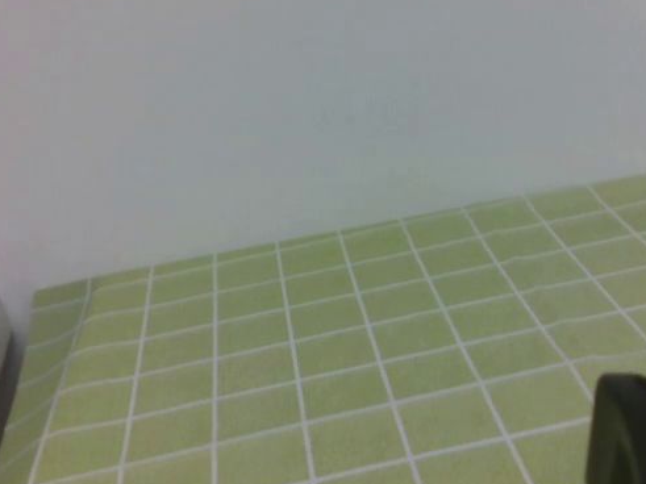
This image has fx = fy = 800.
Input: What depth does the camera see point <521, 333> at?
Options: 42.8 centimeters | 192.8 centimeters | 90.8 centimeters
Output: 42.8 centimeters
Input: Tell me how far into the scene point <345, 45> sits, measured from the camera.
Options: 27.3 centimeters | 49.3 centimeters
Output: 49.3 centimeters
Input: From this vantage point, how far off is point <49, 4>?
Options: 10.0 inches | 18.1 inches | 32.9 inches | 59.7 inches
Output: 18.1 inches
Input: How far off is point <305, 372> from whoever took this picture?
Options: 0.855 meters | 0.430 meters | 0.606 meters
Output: 0.430 meters
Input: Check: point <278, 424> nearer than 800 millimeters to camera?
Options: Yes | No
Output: Yes
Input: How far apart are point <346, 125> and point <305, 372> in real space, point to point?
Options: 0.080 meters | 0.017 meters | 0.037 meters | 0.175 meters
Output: 0.175 meters
